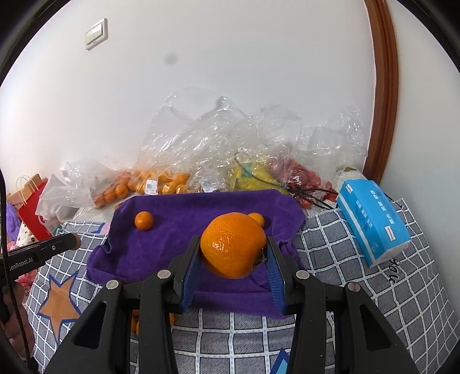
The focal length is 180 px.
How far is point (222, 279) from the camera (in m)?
0.238
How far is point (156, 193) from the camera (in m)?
0.403
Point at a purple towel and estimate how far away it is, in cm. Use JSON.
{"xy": [172, 244], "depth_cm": 29.5}
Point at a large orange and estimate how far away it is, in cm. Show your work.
Pixel: (233, 244)
Edge pixels: (200, 245), (266, 246)
Size in the image = sqrt((266 - 200)^2 + (246 - 245)^2) = 66 px
Actual size: about 3.9 cm
Depth = focal length * actual size / size in the image = 180 * 3.9 / 66 = 10.6 cm
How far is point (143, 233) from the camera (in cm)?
32.1
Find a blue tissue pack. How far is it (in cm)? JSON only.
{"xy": [373, 218], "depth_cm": 20.9}
